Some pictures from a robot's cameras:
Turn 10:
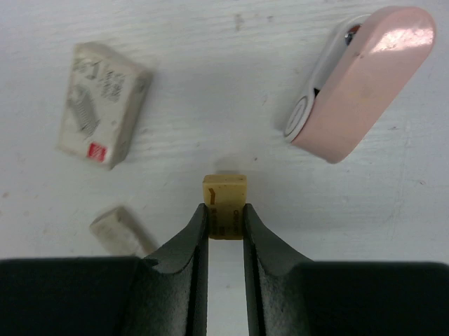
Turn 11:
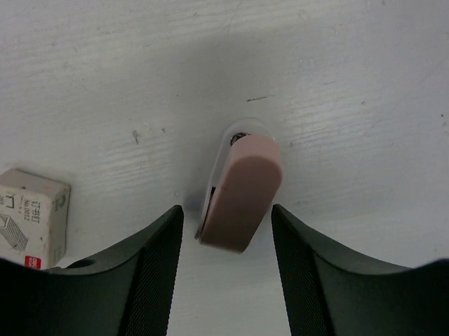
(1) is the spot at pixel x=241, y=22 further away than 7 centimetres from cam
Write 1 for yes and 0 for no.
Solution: 1
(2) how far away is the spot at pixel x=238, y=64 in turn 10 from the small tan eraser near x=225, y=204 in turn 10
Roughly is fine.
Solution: Roughly 7 centimetres in a straight line.
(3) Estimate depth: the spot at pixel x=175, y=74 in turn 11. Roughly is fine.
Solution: 13 centimetres.
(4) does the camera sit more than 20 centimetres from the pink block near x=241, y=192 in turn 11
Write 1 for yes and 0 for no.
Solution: 0
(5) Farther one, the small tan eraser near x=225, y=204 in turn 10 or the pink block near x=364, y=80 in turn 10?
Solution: The small tan eraser, I'd say.
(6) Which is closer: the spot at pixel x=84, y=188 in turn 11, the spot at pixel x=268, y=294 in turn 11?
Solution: The spot at pixel x=84, y=188 in turn 11.
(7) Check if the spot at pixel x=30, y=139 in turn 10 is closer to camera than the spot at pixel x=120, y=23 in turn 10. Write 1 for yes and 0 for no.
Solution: 0
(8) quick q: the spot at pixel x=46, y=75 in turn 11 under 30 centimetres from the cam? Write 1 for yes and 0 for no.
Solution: 1
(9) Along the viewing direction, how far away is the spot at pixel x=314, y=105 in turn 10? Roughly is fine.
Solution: Roughly 12 centimetres from the viewpoint.
